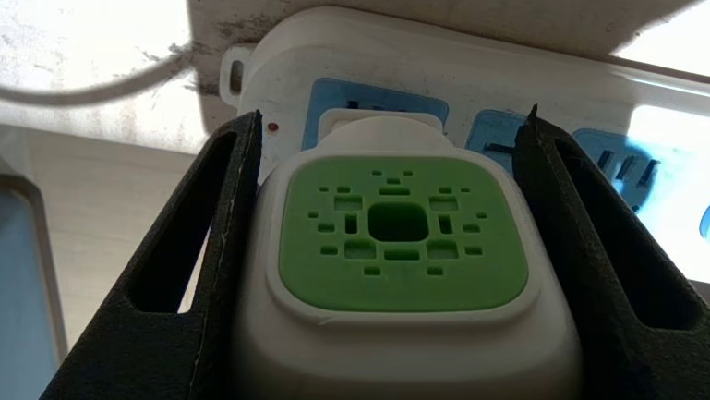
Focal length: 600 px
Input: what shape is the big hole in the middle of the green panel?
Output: Square with rounded corners
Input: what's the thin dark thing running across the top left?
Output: Looks like a cable or its shadow
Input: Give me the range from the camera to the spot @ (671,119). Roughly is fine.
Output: From the lens, the spot @ (671,119) is about 16 cm away.
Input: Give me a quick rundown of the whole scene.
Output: A white device with a green patterned face is between two black gripper fingers. Behind it is a white power strip with blue socket areas, lying on a pale, scuffed surface. Bright light hits parts of the background while the foreground is in shadow.
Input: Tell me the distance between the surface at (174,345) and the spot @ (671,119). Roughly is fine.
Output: Straight-line distance, the surface at (174,345) to the spot @ (671,119): 14 cm.
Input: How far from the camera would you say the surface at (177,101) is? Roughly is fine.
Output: The distance between the lens and the surface at (177,101) is 19 cm.
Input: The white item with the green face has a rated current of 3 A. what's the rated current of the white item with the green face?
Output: Its rated current is 3 A.
